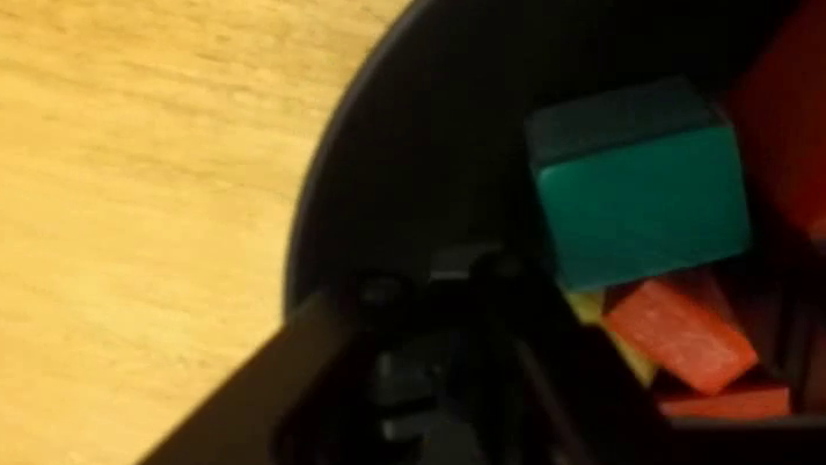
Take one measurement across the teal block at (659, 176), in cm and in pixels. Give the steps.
Actual span ≈ 3.4 cm
Endpoints: (540, 206), (741, 157)
Span in pixels = √((741 - 540)² + (206 - 157)²) = 207 px
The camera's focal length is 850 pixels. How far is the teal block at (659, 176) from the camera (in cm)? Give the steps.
Distance = focal length · actual span / span in pixels = 850 · 3.4 / 207 = 14.0 cm
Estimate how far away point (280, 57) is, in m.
0.19
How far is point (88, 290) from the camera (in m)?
0.22
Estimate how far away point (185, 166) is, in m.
0.20
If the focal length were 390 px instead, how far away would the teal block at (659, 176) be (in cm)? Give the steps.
Distance = focal length · actual span / span in pixels = 390 · 3.4 / 207 = 6.4 cm
